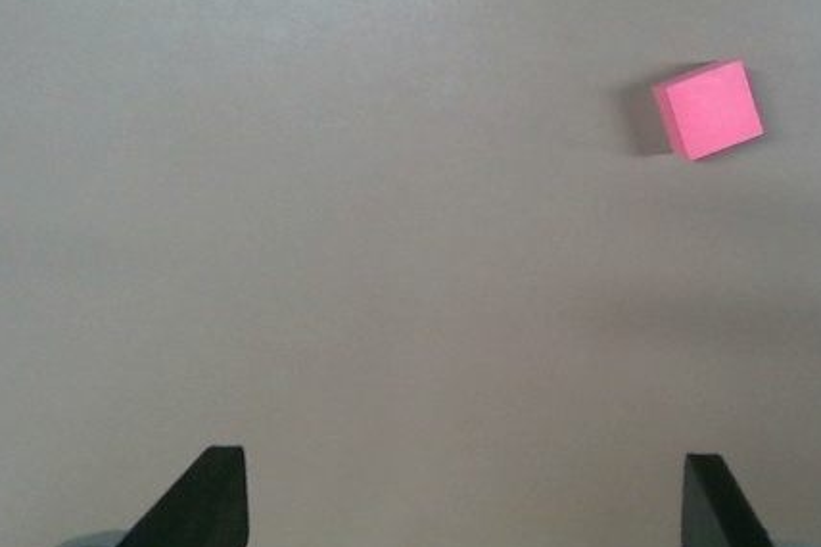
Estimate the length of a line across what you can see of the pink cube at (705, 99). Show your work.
Physical size ≈ 6.4 cm
Opposite edges: (695, 69), (722, 149)
Size in the image = sqrt((722 - 695)^2 + (149 - 69)^2) = 84 px
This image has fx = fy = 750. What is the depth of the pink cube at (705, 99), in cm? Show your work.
Distance = focal length * physical size / size in the image = 750 * 6.4 / 84 = 57.1 cm
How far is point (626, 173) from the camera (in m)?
0.630
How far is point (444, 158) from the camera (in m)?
0.632
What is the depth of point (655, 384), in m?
0.663
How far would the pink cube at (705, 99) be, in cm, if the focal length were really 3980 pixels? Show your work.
Distance = focal length * physical size / size in the image = 3980 * 6.4 / 84 = 303.2 cm
